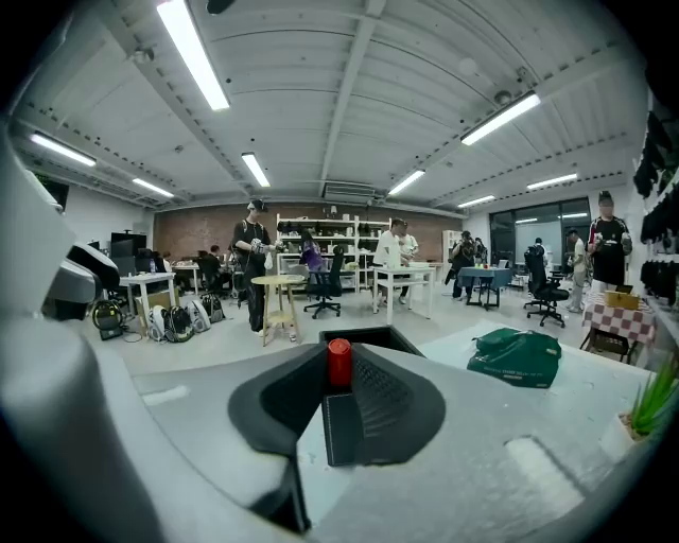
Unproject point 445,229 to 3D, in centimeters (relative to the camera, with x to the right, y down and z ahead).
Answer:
(329.0, -119.4, 445.9)

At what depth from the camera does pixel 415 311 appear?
248.1cm

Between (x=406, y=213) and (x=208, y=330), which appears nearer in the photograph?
(x=208, y=330)

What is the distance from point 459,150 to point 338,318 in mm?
3449

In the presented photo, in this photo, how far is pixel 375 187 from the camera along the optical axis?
3.737 m

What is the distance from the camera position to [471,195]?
3.348m

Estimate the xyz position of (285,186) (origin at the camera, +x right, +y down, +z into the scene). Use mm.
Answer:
(-1382, -2069, 3705)

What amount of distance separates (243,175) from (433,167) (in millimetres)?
3960

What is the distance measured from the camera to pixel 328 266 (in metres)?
3.860

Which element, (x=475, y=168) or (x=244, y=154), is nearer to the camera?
(x=244, y=154)

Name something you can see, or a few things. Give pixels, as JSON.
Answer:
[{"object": "red cap", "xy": [337, 361]}]

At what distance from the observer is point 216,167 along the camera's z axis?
8.055ft

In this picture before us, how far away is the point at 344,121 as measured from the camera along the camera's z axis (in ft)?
5.758

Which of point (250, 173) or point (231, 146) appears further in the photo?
point (250, 173)

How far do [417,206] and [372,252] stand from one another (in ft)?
6.657

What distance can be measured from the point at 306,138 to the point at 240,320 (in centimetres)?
296.6

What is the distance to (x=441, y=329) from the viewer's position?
177.1 cm

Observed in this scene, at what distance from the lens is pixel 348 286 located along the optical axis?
12.989 feet
